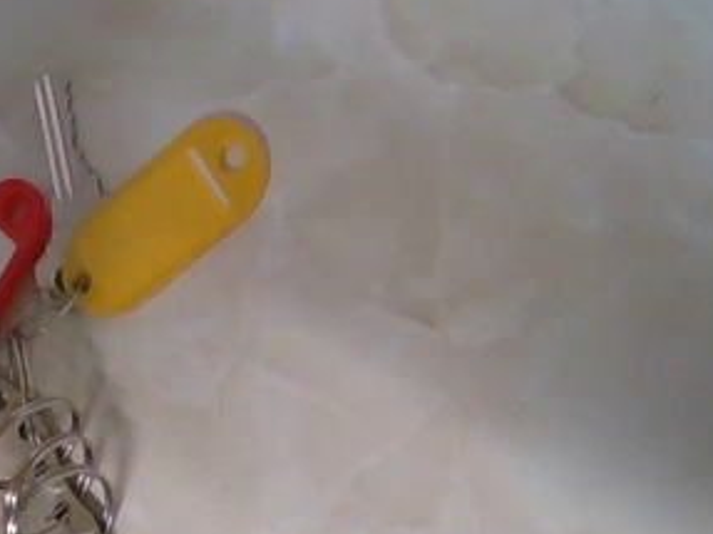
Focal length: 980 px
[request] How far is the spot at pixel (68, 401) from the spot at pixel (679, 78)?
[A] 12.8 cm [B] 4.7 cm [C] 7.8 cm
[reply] [A]
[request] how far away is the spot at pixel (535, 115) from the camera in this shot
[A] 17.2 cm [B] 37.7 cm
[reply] [A]
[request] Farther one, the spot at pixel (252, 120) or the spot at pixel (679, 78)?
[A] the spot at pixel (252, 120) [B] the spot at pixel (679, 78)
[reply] [A]
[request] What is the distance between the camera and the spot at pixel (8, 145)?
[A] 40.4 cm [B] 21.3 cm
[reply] [B]
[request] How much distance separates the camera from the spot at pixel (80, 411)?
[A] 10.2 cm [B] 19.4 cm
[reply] [B]
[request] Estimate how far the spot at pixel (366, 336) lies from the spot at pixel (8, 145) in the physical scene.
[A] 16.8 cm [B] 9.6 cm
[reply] [B]
